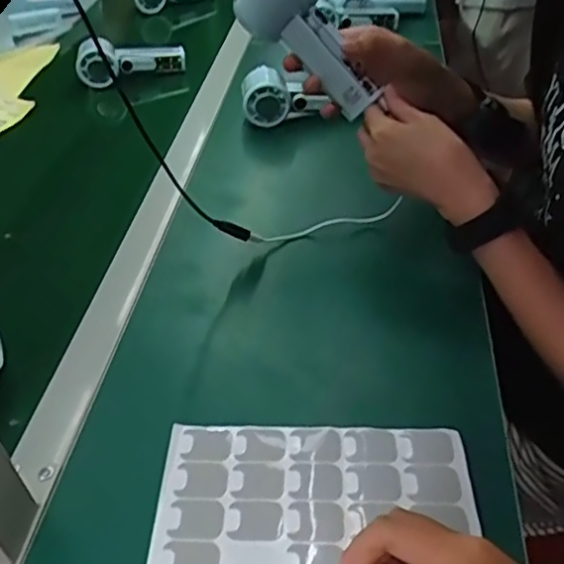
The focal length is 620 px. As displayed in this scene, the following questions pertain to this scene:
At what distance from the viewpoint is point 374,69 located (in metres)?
0.571

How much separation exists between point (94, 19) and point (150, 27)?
0.290m

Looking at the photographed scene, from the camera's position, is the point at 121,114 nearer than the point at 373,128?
No

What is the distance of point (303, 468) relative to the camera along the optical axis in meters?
0.408

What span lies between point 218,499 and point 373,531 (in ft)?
0.361

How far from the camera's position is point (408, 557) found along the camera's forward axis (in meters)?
0.322

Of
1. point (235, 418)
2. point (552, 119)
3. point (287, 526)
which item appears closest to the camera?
point (287, 526)

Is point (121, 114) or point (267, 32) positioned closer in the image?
point (267, 32)

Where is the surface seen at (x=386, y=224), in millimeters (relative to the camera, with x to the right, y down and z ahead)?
(96, -53, 575)

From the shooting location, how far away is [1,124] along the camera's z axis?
78.9cm

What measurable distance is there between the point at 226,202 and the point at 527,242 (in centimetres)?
30.5

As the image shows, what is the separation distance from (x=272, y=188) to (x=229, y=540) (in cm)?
40.7

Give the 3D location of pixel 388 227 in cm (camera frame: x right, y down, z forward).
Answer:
(9.8, -5.0, 57.5)

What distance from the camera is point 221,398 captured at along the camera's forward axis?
0.481 meters

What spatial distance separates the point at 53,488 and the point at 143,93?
2.095 ft

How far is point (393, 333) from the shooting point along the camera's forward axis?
53.1 centimetres

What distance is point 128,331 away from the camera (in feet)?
1.679

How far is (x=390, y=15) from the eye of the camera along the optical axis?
2.987ft

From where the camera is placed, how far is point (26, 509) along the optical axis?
0.387 meters

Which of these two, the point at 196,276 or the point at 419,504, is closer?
the point at 419,504

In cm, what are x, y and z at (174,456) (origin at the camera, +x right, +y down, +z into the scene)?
(-7.2, 11.7, 41.9)

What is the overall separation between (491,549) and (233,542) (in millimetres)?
149

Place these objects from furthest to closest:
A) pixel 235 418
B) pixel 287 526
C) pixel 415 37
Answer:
pixel 415 37, pixel 235 418, pixel 287 526
